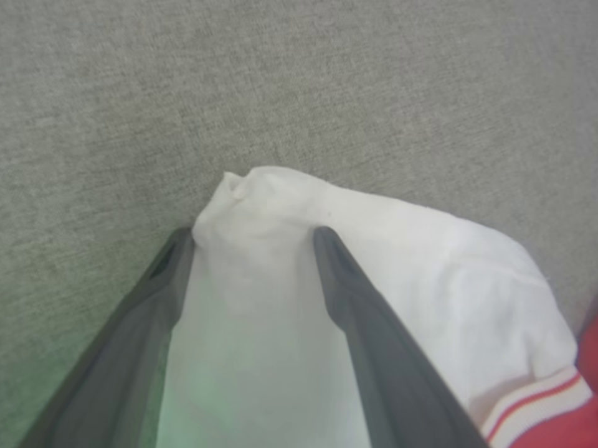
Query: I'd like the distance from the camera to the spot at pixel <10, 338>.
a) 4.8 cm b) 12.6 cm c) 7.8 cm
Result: c
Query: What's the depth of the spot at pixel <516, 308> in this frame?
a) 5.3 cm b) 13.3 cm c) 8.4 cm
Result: b
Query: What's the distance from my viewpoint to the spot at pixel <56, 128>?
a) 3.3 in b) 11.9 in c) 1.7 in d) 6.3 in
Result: a
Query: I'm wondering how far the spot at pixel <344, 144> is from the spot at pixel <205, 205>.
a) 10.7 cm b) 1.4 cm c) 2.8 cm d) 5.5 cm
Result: d
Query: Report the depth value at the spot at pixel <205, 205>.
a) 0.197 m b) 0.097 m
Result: b
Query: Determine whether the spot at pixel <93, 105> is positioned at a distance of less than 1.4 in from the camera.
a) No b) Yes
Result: a
